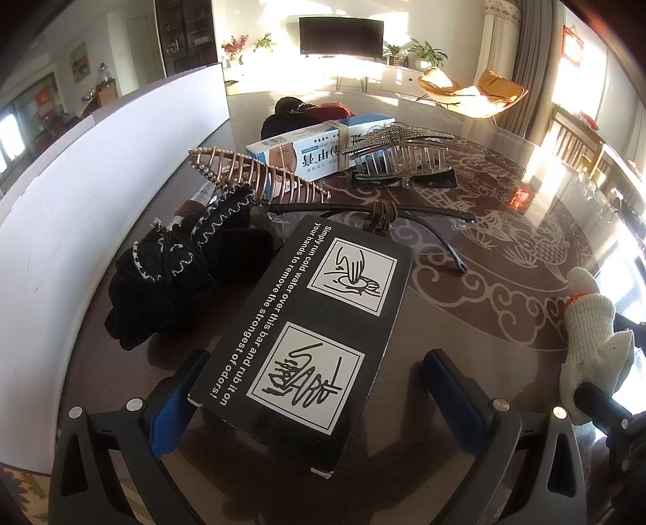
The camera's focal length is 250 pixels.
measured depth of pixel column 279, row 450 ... 0.062 metres.
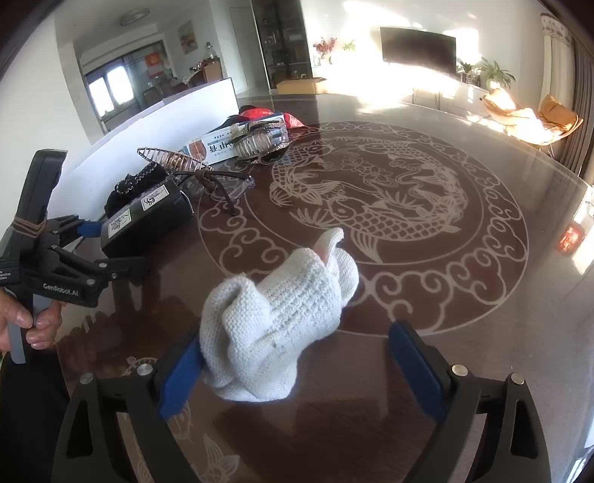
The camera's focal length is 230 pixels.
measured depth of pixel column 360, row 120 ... 0.341 metres.
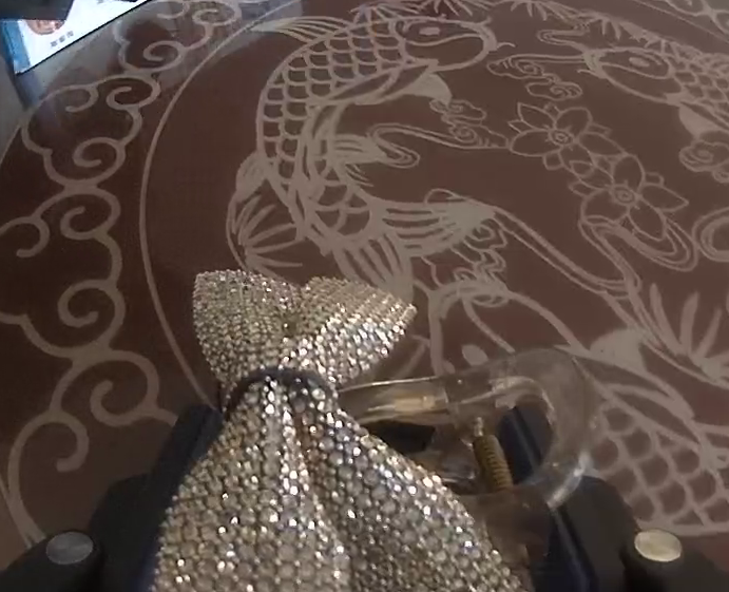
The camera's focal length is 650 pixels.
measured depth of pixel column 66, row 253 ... 0.157 metres.
